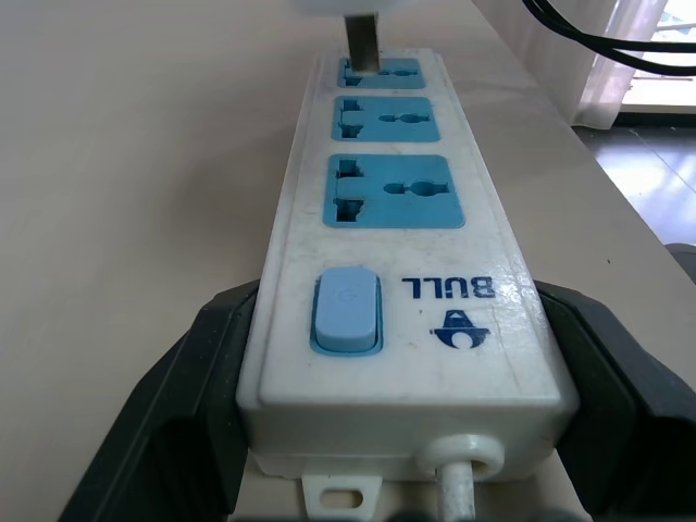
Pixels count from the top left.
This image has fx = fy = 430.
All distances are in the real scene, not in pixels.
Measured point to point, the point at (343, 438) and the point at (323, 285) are 2.7 cm apart.
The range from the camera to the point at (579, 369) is 7.1 cm.
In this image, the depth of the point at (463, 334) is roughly 7.7 cm.
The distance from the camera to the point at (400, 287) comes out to 8.4 cm.
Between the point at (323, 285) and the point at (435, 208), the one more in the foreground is the point at (323, 285).
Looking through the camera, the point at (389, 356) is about 7.3 cm away.
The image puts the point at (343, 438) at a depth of 7.4 cm.
